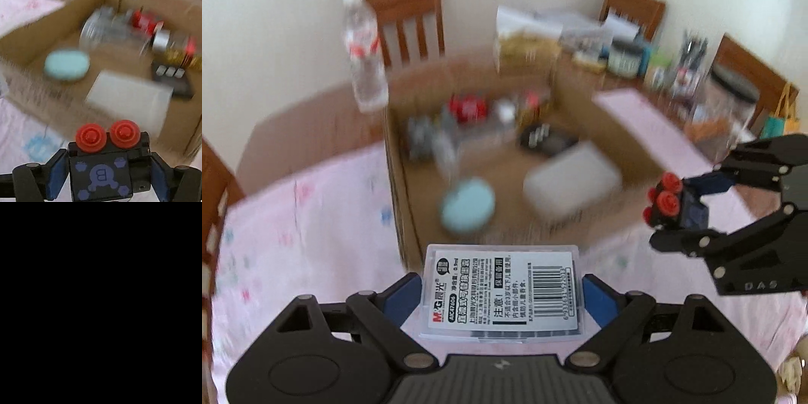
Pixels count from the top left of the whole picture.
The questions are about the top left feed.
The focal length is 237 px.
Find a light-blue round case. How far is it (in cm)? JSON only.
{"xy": [67, 64], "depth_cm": 29.2}
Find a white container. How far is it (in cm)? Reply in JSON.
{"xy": [129, 94], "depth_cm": 23.9}
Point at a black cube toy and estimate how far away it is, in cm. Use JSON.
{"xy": [102, 177], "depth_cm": 11.9}
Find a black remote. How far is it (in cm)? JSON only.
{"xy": [172, 77], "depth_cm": 30.7}
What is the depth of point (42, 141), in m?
0.257
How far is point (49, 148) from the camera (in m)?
0.252
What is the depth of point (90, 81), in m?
0.305
